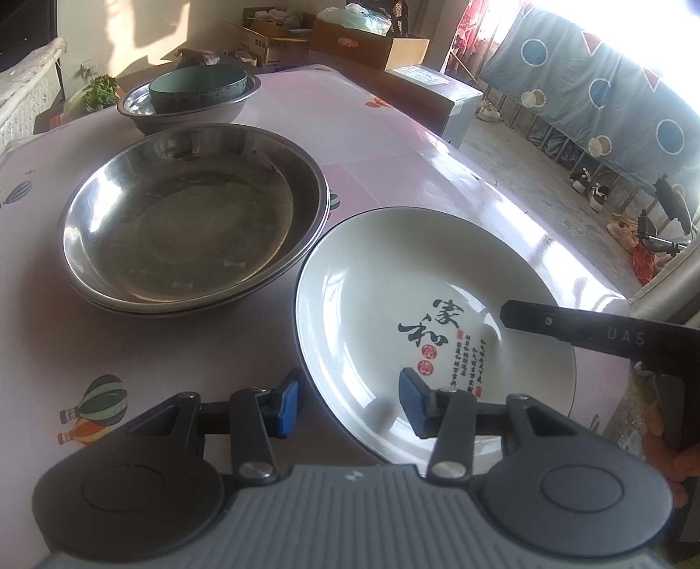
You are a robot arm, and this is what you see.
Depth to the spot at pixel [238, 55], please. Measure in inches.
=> 50.8
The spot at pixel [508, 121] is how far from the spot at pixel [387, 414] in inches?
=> 105.8
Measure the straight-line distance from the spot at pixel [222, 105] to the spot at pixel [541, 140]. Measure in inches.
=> 97.1
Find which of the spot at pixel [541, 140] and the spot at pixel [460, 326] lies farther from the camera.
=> spot at pixel [541, 140]
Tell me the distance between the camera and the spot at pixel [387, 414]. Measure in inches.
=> 6.1
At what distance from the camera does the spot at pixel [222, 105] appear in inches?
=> 10.2
